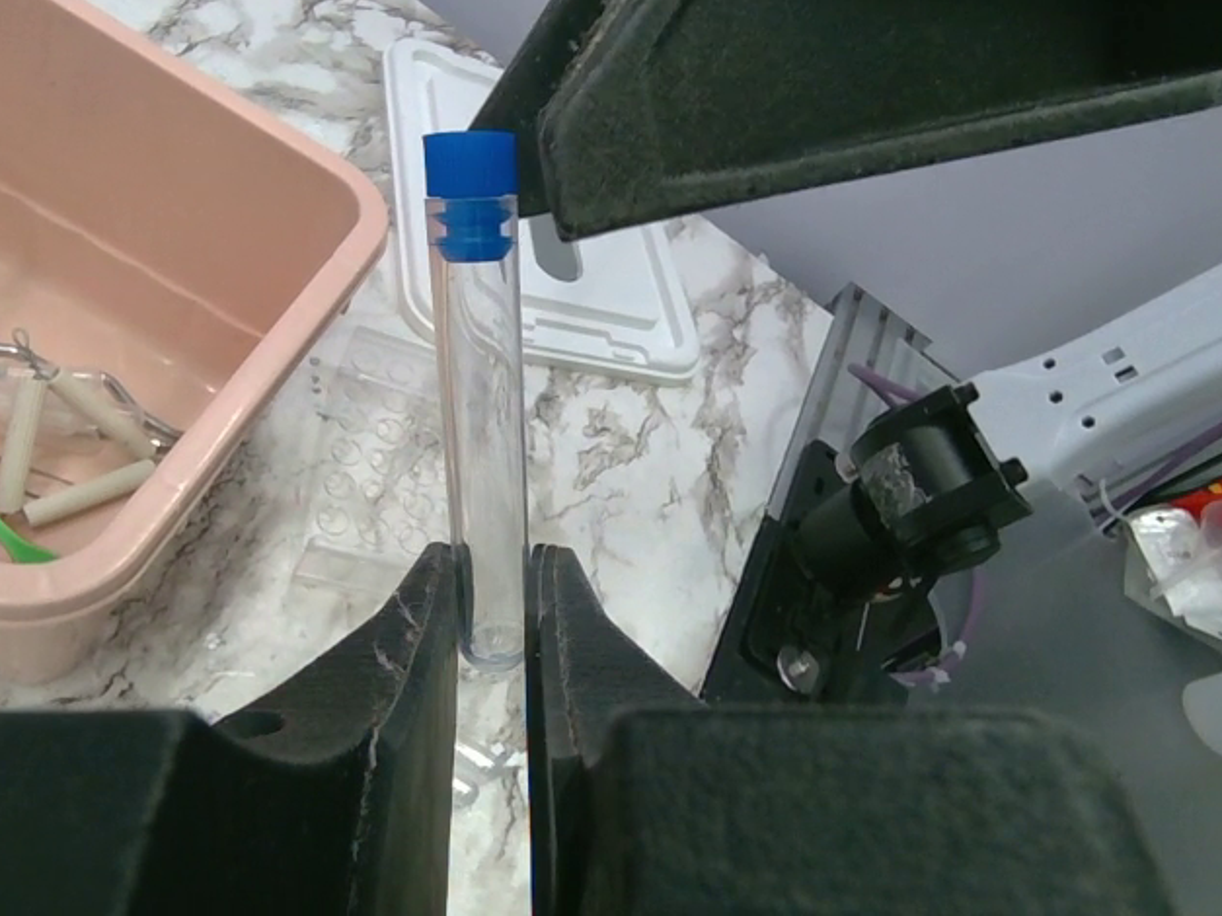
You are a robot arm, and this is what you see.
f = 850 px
With respect to the pink tub at [125, 219], is the blue cap at [470, 156] on the right or the left as seen in the photo?
right

To drag the blue cap at [470, 156] across to the small vial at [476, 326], does it go up or down in the image?
down

Where the pink tub at [125, 219] is the reference, is the small vial right or left of it in the photo?
right

